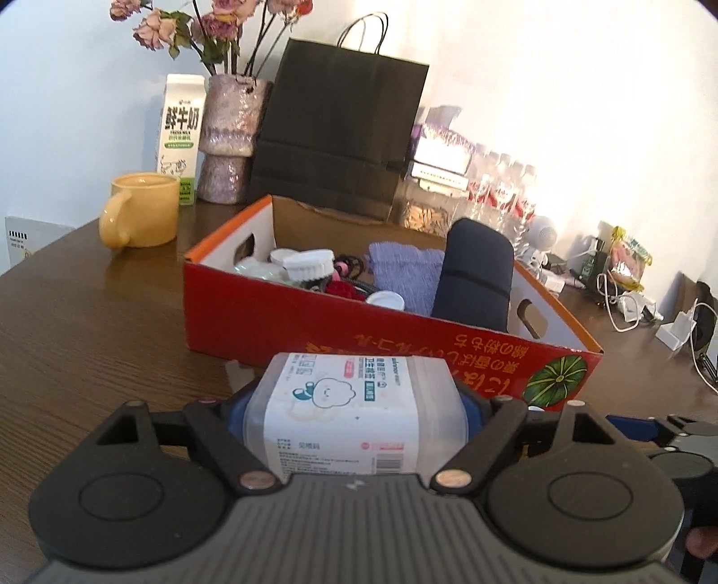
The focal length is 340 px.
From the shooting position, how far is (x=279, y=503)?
51mm

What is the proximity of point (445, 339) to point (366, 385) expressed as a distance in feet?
0.364

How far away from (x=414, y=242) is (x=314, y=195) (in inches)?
9.38

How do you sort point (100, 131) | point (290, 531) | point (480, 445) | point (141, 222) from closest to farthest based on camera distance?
point (290, 531), point (480, 445), point (141, 222), point (100, 131)

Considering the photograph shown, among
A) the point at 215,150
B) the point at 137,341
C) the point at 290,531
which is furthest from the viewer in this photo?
the point at 215,150

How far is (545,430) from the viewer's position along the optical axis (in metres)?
0.084

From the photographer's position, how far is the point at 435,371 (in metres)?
0.123

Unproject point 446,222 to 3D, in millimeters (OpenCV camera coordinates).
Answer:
(161, -142, 584)

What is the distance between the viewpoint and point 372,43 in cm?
52.3

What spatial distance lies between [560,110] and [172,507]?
0.870 meters

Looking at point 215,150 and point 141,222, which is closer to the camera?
point 141,222

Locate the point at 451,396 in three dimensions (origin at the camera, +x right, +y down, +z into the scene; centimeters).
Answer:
(3.3, 3.3, 11.0)

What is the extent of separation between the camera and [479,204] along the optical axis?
0.635m

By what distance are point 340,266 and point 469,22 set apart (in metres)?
0.641

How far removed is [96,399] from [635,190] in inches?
44.03

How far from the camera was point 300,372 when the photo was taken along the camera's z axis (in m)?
0.118

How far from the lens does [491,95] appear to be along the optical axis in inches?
22.58

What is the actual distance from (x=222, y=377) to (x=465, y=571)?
0.206 metres

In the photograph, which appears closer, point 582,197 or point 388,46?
point 388,46

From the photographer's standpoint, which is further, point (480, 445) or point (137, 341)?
point (137, 341)

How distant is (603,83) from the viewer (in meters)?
0.527

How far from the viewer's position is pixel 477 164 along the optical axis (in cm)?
61.2

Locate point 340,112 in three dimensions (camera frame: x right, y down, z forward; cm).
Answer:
(-2.8, -31.6, 50.3)
